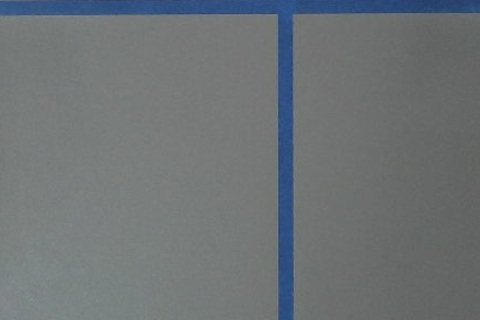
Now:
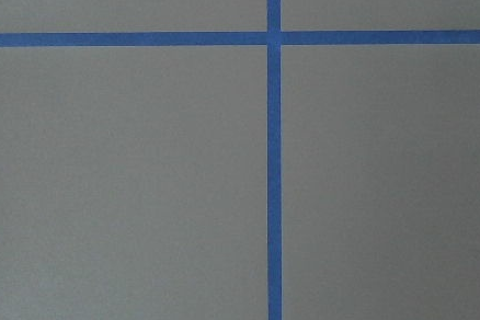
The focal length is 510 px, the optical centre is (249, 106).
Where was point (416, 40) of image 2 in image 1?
[444, 7]
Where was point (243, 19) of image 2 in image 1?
out of view
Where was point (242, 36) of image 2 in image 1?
[250, 4]
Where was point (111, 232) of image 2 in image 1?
[109, 219]
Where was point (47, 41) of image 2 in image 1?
[35, 10]
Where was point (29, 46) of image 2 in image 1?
[14, 16]
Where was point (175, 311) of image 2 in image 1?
[179, 303]
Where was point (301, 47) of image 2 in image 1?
[316, 16]
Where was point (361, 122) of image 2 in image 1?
[381, 99]
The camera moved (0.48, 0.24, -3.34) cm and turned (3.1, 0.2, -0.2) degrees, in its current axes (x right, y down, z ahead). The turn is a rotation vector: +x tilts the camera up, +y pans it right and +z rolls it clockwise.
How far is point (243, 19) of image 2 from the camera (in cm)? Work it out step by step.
In image 1: out of view, so can't triangulate
Estimated depth ~ 37.4 cm
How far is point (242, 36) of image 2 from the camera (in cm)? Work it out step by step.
In image 1: (250, 4)
Lens distortion: small
Without the rotation = (250, 4) rotated by (-3.1, -0.2, 0.2) degrees = (249, 32)
Disparity in x = 249 - 242 = 7 px, too small to triangulate
Estimated depth ~ 37.3 cm
